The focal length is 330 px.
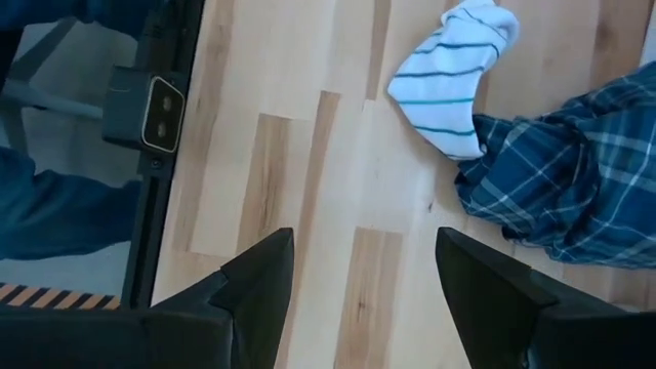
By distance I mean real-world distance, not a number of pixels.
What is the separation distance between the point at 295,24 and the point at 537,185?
0.208m

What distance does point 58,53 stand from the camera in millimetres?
1009

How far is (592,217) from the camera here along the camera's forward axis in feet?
0.622

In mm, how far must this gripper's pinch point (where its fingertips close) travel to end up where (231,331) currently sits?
59

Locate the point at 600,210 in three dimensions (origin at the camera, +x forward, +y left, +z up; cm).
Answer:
(18.5, -15.1, -1.4)

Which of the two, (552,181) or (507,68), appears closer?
(552,181)

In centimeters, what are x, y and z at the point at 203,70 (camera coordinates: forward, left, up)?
(25.2, 9.8, 8.9)

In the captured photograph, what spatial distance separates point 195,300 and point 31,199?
66.7 centimetres

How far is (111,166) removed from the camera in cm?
101.4

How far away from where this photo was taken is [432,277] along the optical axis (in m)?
0.262

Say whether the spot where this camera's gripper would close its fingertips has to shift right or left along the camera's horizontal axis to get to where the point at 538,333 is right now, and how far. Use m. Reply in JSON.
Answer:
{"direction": "right", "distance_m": 0.026}

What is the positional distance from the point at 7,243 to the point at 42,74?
753mm

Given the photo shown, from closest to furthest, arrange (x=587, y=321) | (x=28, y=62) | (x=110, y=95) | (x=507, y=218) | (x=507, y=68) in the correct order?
1. (x=587, y=321)
2. (x=110, y=95)
3. (x=507, y=218)
4. (x=507, y=68)
5. (x=28, y=62)

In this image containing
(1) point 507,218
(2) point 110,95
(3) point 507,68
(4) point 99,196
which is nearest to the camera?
(2) point 110,95

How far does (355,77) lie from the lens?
0.857 feet

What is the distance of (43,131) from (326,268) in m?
1.157

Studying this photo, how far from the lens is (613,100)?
0.698ft

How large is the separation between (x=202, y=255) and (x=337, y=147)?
131 millimetres

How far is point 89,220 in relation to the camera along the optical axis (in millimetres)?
650

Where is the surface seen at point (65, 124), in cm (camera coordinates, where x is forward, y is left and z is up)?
(99.9, 81.2, 18.8)

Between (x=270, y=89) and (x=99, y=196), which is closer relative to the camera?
(x=270, y=89)

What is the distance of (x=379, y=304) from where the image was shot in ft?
0.847

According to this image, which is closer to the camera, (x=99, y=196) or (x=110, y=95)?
(x=110, y=95)

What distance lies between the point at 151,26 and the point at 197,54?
0.040 meters

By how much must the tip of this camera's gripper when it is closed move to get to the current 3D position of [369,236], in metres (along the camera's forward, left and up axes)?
(0.150, -0.019, -0.020)

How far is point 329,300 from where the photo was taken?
0.837 ft

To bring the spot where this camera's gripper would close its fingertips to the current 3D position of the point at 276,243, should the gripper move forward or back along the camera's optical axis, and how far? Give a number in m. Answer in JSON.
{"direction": "back", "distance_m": 0.019}
